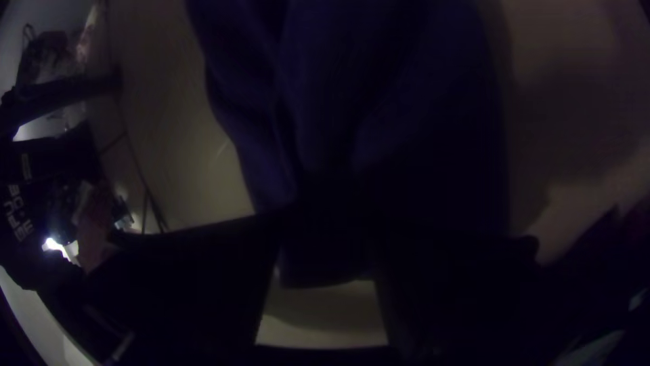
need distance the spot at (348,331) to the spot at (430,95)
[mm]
252

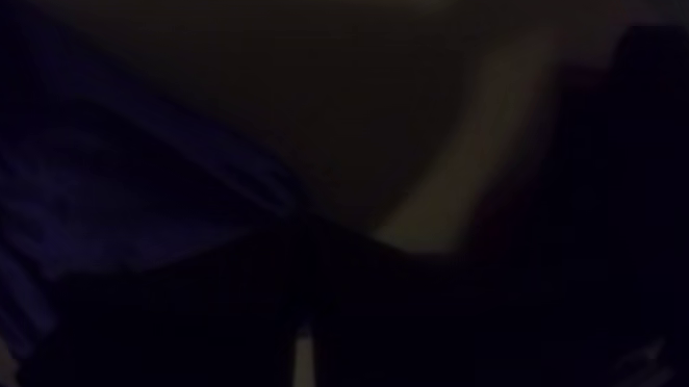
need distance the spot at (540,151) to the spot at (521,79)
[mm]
39

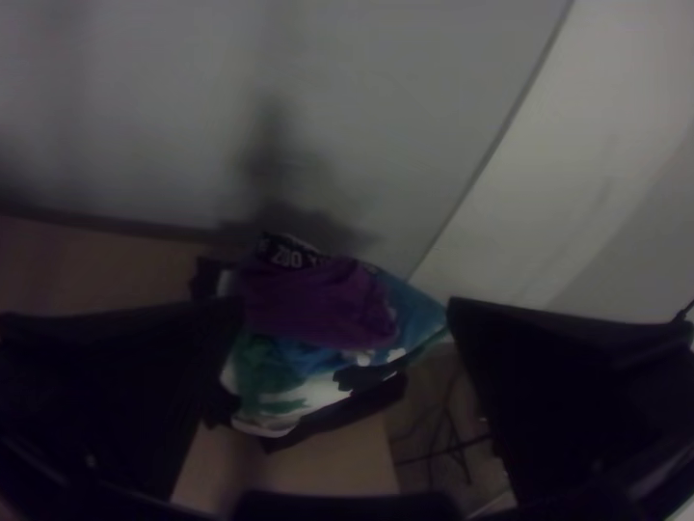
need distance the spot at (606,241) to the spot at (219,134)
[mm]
1610

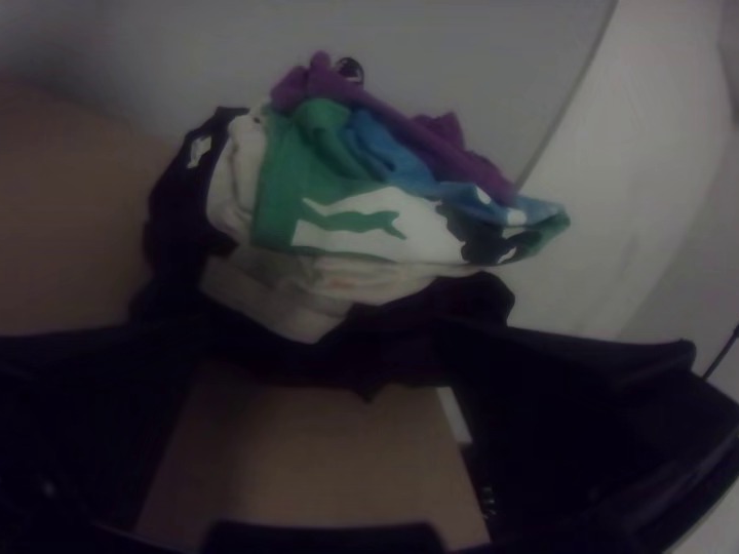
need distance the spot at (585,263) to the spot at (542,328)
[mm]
261

